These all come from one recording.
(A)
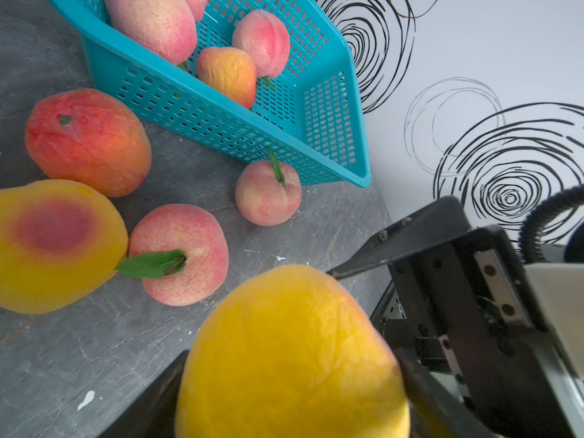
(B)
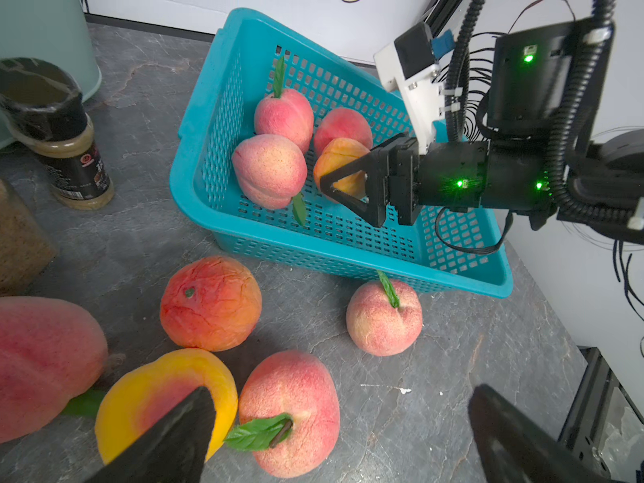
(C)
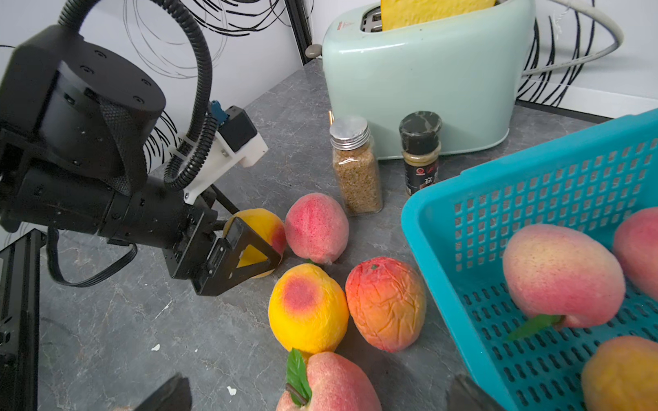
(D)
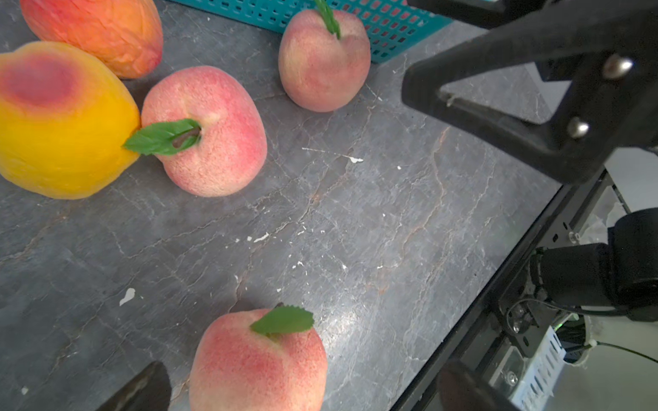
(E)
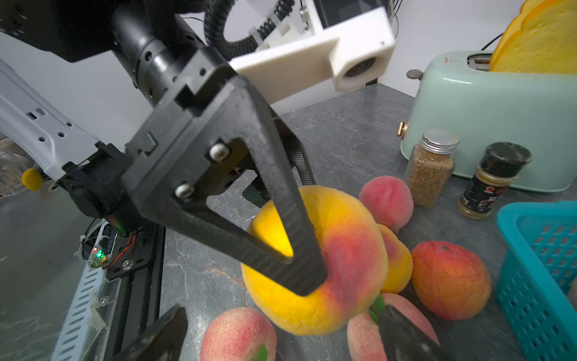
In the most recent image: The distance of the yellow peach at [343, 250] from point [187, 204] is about 7.0 centimetres.
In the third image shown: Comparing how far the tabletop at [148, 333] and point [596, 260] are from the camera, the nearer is point [596, 260].
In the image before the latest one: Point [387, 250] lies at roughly 28.6 centimetres from the camera.
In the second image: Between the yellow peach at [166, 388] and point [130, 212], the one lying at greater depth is point [130, 212].
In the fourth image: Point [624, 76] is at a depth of 10.1 centimetres.
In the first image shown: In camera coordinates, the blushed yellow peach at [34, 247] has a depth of 12.6 centimetres.
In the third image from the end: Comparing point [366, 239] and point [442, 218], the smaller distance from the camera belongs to point [442, 218].
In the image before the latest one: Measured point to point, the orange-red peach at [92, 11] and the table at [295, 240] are 19.2 centimetres apart.
